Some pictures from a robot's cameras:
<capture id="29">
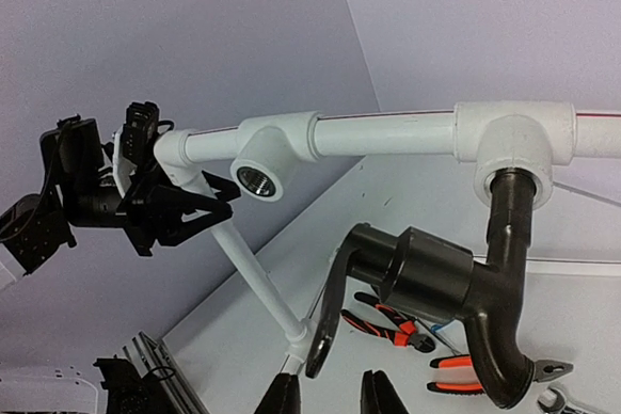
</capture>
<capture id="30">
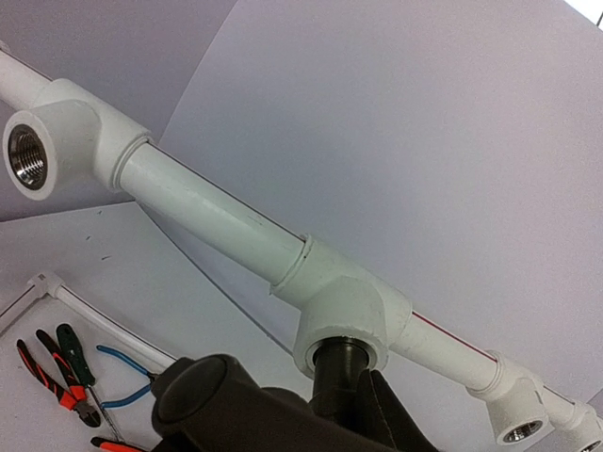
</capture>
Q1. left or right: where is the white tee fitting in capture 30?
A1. right

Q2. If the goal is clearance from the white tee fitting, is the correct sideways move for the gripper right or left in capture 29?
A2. left

